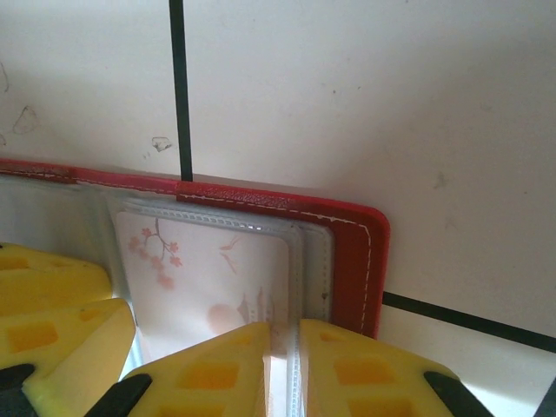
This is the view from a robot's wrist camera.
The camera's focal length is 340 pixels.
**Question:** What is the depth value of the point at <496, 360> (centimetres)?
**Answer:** 8.1 cm

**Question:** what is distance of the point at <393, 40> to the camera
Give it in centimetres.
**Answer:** 6.5 cm

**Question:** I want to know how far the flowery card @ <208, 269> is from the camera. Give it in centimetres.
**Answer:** 9.4 cm

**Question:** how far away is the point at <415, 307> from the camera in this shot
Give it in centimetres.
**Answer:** 8.4 cm

